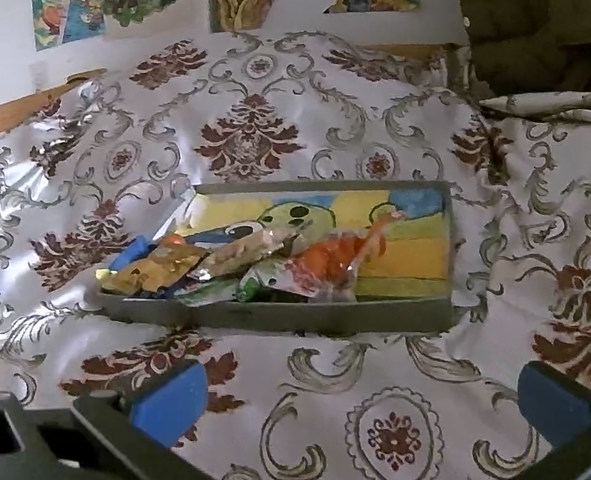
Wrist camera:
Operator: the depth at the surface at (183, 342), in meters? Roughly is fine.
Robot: About 0.42 m.
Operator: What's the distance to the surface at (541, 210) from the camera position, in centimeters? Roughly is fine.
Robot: I'd estimate 52 cm.
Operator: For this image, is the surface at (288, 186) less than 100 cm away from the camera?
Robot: Yes
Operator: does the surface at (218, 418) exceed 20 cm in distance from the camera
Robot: Yes
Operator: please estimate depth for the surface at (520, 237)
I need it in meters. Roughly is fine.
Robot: About 0.45 m.
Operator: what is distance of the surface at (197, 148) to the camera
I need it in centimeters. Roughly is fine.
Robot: It's roughly 74 cm from the lens.
